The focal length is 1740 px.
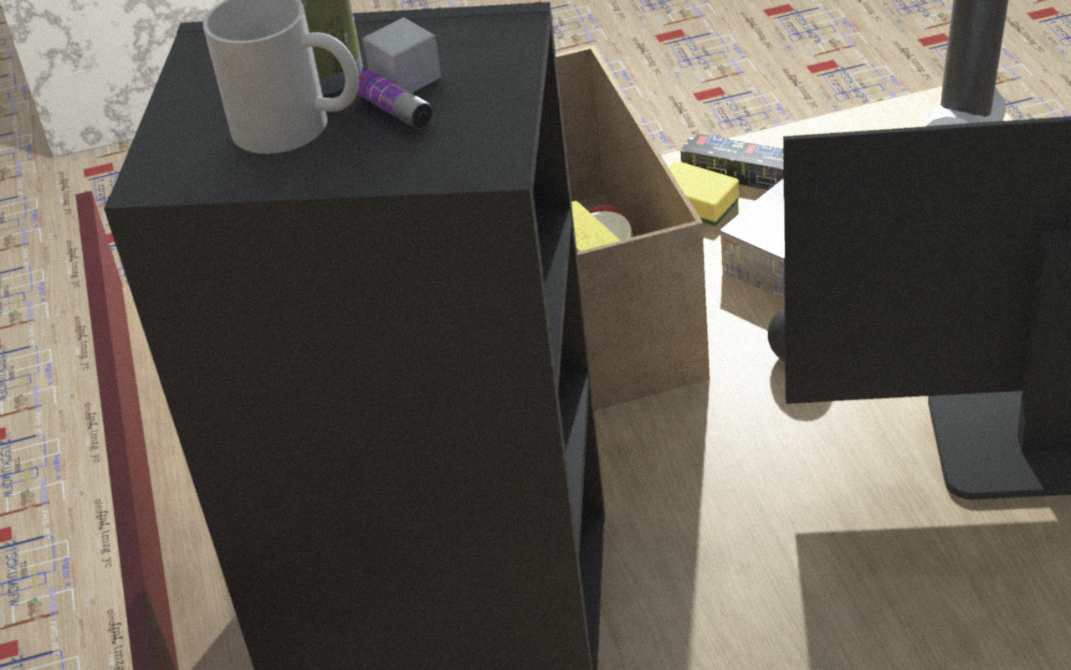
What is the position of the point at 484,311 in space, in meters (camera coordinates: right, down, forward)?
(-0.038, -0.017, 1.302)

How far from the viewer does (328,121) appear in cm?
131.8

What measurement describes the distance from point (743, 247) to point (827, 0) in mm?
1998

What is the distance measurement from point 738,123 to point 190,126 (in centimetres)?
234.2

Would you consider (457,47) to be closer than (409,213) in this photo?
No

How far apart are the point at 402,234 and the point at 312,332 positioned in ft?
0.405

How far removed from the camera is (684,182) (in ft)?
7.136

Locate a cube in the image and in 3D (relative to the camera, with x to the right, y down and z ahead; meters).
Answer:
[403, 54], at (-0.099, -0.211, 1.311)

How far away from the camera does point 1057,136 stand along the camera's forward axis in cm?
157.6

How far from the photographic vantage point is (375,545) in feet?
4.862

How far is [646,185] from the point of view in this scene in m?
1.986

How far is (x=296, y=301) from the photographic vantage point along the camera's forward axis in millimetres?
1307

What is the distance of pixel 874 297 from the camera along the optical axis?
1.705 m

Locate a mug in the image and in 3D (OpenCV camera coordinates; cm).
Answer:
(273, 73), at (-18.8, -18.8, 125.0)

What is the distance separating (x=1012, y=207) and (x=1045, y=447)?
11.77 inches

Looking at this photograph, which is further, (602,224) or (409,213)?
(602,224)

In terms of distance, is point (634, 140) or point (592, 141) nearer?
point (634, 140)

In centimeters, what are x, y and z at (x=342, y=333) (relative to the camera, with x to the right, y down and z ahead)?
(-14.7, -0.1, 132.6)

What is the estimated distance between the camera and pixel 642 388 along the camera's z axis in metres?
1.928
